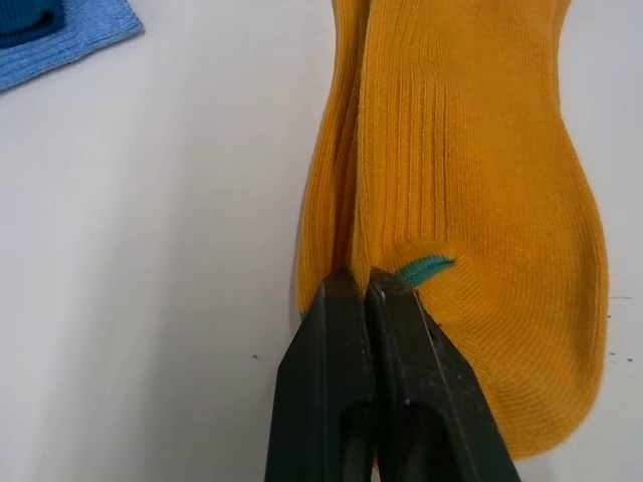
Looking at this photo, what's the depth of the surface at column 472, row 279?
I'd say 10.6cm.

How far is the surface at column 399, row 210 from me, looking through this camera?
Depth: 11.0cm.

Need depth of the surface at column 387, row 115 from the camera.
About 12.1cm.

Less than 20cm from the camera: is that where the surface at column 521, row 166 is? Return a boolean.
True

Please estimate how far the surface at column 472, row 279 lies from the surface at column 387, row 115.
I'd say 5.5cm.

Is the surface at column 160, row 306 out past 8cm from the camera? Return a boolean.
True

